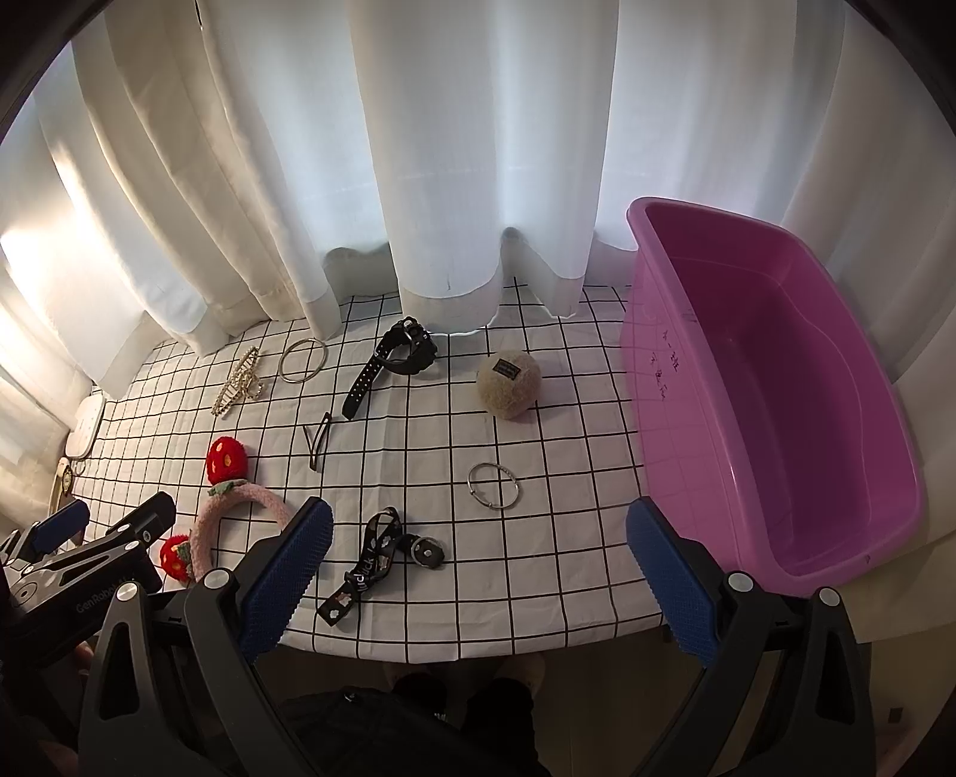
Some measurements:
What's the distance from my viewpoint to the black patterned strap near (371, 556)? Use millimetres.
314
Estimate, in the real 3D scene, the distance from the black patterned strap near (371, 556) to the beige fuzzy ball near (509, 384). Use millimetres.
215
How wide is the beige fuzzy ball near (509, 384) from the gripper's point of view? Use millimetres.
72
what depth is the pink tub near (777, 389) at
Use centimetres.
35.9
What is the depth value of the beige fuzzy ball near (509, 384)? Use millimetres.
369
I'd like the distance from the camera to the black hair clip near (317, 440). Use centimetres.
39.3
